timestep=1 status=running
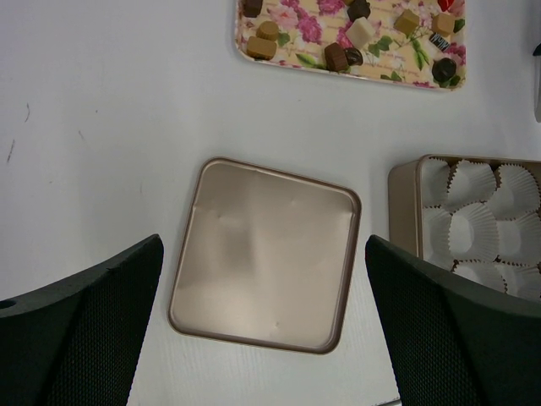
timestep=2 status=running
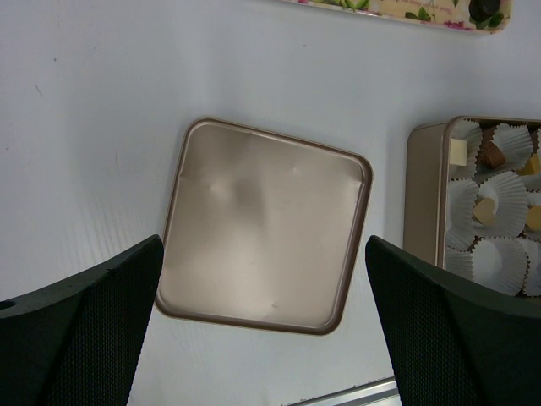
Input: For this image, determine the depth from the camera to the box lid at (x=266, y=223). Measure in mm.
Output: Approx. 322mm
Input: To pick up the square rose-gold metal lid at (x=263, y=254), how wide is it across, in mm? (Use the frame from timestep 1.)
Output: Approx. 190mm
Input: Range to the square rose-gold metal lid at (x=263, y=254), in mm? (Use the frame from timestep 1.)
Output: Approx. 362mm
